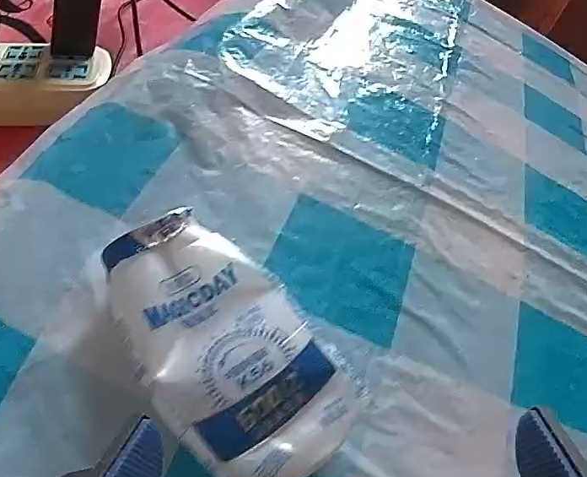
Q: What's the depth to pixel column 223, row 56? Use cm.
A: 25.8 centimeters
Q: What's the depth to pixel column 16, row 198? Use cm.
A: 18.2 centimeters
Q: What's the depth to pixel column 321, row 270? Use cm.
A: 20.1 centimeters
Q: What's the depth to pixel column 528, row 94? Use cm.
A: 35.4 centimeters
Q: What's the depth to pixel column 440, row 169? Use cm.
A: 26.2 centimeters
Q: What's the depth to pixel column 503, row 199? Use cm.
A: 26.4 centimeters
